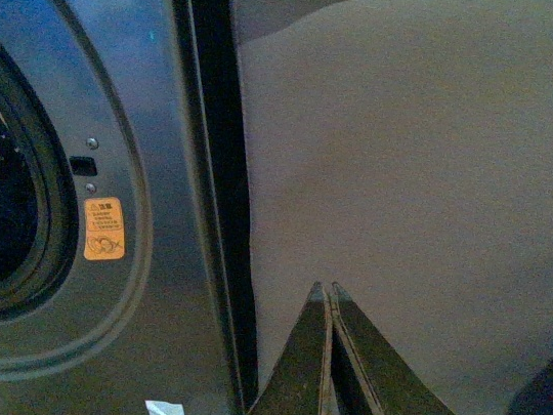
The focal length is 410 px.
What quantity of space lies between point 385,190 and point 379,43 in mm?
101

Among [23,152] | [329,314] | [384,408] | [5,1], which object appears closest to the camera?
[384,408]

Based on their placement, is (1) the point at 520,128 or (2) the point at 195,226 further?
(2) the point at 195,226

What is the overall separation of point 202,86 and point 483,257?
245 millimetres

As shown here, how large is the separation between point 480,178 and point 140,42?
0.24m

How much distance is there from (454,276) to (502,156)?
10.7 centimetres

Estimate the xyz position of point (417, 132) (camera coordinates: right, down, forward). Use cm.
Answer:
(9.3, -4.9, 26.5)

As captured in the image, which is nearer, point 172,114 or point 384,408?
point 384,408

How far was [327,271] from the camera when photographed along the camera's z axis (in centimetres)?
34.1

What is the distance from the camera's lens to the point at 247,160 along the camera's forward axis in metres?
0.30

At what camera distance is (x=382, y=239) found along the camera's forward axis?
314 millimetres

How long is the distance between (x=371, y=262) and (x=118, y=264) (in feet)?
0.69

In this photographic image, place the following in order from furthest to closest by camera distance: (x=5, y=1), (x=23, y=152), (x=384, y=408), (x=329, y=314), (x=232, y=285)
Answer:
(x=232, y=285) → (x=23, y=152) → (x=5, y=1) → (x=329, y=314) → (x=384, y=408)

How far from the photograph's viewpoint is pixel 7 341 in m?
0.42

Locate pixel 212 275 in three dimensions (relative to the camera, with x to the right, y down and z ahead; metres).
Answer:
(-0.052, 0.055, 0.336)

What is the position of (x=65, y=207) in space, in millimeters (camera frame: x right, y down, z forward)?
(-167, 0, 323)

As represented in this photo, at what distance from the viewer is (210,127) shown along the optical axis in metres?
0.28

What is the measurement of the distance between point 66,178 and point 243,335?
0.21 metres

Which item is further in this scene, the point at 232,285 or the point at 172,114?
the point at 232,285

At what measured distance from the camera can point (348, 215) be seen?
0.31m

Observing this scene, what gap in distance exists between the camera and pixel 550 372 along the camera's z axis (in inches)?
14.79

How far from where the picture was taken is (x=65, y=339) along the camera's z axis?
407 millimetres

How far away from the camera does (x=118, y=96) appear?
260 mm
